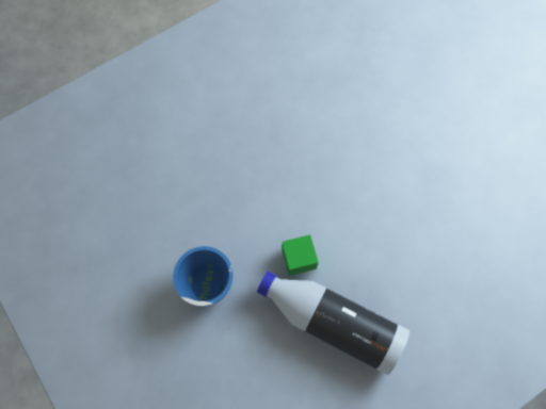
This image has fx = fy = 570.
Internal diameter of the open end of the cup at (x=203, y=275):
2.5 inches
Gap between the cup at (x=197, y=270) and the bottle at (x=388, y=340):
1.3 inches
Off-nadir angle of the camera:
20°
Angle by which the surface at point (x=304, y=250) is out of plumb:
90°
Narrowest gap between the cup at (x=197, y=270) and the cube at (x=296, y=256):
2.8 inches
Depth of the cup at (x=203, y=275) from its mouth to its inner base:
2.1 inches
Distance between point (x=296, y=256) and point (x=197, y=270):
5.1 inches
